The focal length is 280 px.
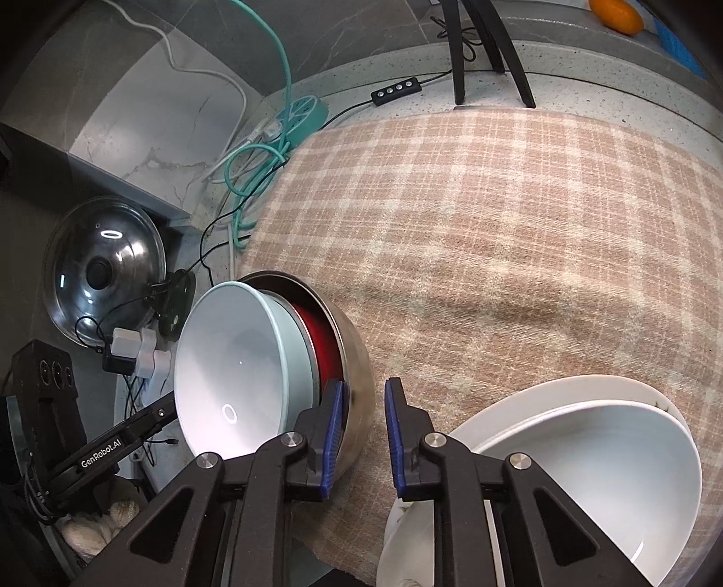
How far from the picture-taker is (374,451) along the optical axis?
172mm

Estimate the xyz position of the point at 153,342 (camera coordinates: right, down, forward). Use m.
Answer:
(-0.367, 0.049, 0.386)

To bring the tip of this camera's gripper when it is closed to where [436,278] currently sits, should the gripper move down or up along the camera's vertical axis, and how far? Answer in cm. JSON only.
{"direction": "up", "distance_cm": 6.0}

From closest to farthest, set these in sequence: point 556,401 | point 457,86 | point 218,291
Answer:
1. point 556,401
2. point 218,291
3. point 457,86

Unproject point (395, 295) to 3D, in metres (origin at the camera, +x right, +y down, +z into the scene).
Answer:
(0.022, -0.013, 0.190)

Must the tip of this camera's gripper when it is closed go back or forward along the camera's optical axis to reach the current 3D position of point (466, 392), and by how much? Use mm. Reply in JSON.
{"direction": "forward", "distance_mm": 26}

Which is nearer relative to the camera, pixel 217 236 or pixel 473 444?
pixel 473 444

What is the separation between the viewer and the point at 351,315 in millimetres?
206

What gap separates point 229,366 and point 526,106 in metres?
0.369

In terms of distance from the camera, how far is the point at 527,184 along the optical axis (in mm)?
160

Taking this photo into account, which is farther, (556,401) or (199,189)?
(199,189)

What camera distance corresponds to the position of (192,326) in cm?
15.5

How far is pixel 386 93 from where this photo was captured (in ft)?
0.937

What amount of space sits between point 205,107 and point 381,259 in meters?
0.460

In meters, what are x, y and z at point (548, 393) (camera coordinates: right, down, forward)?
(0.089, 0.038, 0.108)

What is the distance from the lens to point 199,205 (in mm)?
392

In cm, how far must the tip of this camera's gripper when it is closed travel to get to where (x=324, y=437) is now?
5.1

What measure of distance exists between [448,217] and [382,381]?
0.403 feet

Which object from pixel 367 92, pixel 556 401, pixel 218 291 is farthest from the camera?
pixel 367 92

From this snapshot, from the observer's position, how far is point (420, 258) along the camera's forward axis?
18.6cm

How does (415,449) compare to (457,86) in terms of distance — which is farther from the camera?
(457,86)

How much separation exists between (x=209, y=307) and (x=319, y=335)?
0.236 ft

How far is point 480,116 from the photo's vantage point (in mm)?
192

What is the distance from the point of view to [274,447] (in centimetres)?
7.2

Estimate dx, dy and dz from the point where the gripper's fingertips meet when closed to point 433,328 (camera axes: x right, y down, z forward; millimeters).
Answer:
(43, -27, 46)

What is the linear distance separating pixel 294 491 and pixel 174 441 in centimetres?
44.0

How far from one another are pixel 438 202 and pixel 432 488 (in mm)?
185
